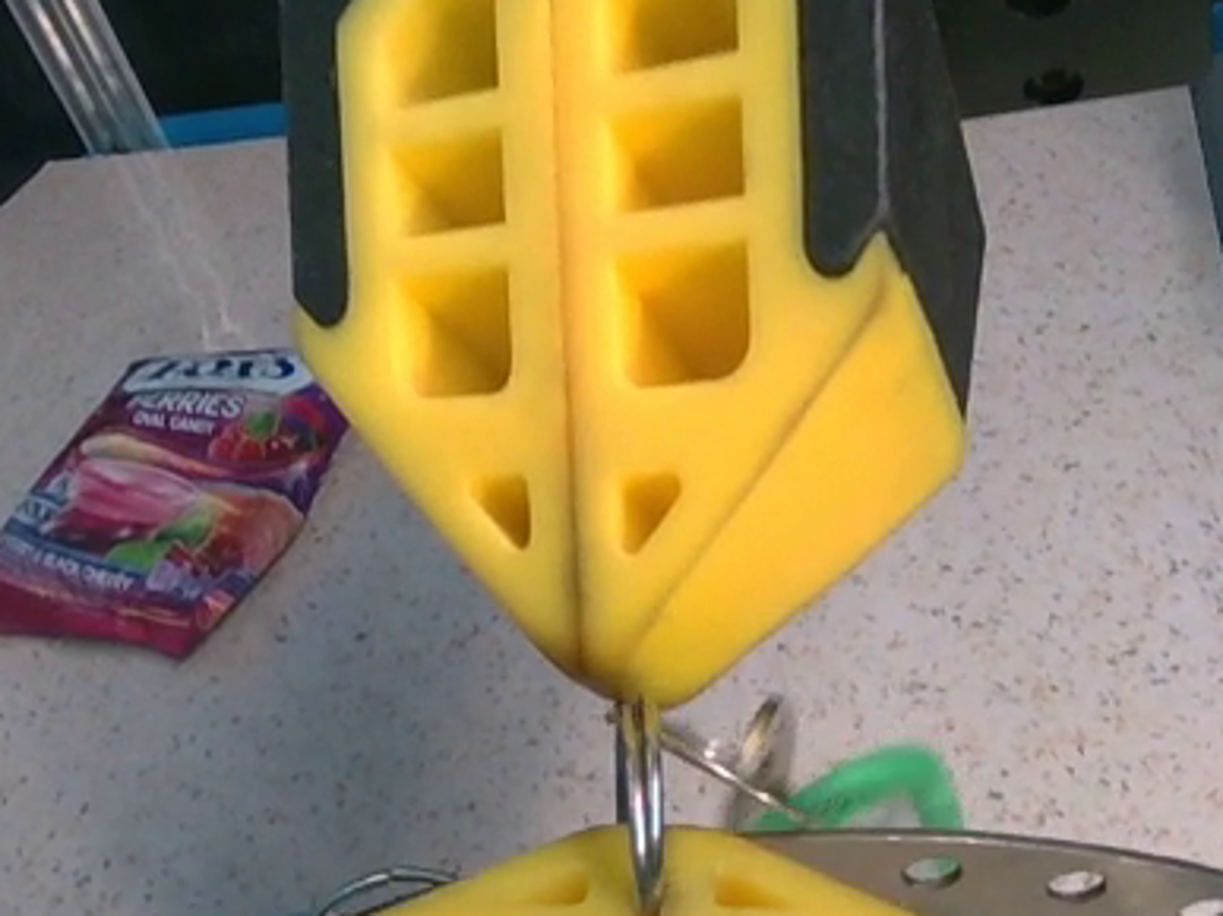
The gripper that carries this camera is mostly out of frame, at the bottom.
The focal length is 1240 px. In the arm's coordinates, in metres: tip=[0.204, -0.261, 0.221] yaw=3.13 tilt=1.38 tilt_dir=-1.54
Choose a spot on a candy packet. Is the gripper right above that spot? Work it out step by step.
Candy packet: at (146, 500)
Going straight down, the gripper lands at: (651, 901)
Error right in the picture ≈ -0.233 m
Error up in the picture ≈ 0.295 m
Picture right, in the arm's axes = (cos(yaw), sin(yaw)) = (cos(3.13), sin(3.13)) = (-1.000, 0.012)
Picture up, in the arm's axes = (-sin(yaw), cos(yaw)) = (-0.012, -1.000)
Move = error right × picture right + error up × picture up = -0.233 × (-1.000, 0.012) + 0.295 × (-0.012, -1.000) = (0.229, -0.298) m
New position = tip + move = (0.204, -0.261) + (0.229, -0.298) = (0.433, -0.559) m
Distance to move = √(0.229² + (-0.298)²) = 0.376 m
Lined up (within 0.02 m)? 0.376 ≥ 0.02, so no
